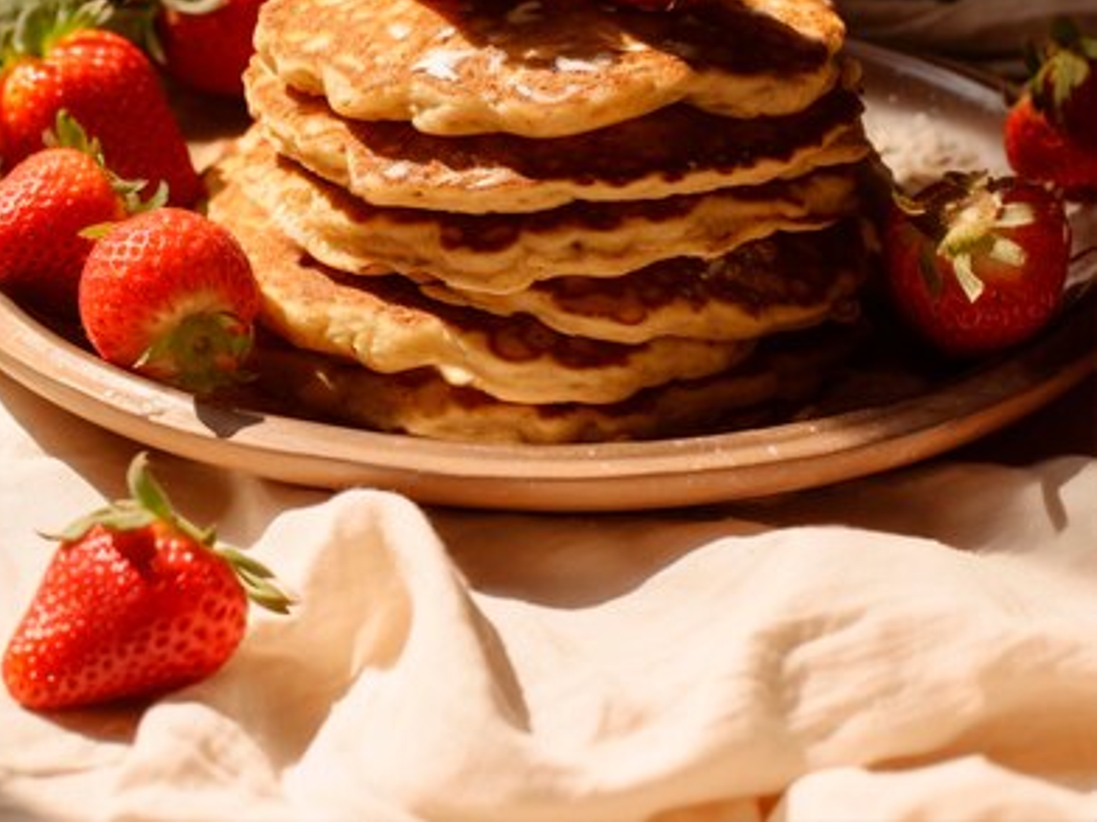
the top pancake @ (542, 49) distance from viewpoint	624mm
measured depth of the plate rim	594mm
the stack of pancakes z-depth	608mm
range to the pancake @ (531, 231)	612mm
